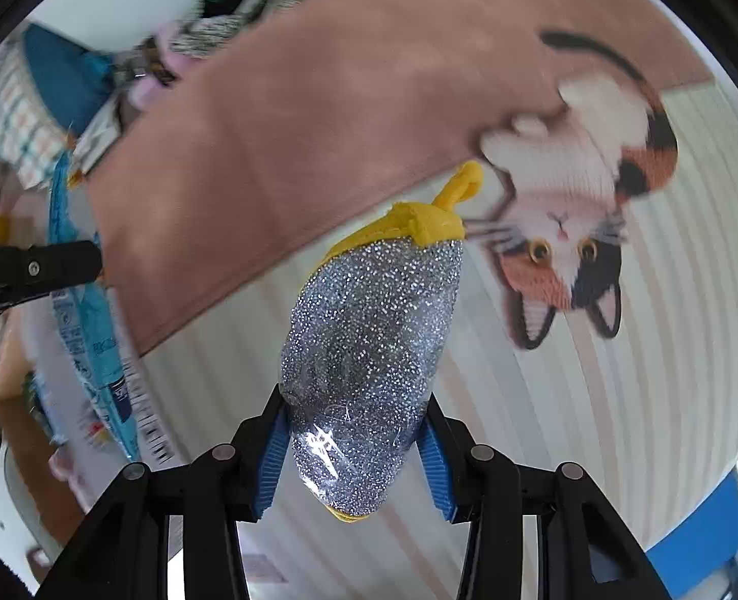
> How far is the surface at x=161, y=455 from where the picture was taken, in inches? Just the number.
7.7
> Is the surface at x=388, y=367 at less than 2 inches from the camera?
no
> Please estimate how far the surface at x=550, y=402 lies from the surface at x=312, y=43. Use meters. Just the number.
0.316
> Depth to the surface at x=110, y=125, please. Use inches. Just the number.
8.7
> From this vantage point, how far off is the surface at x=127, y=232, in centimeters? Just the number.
22.1
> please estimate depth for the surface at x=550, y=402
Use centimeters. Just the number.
17.2
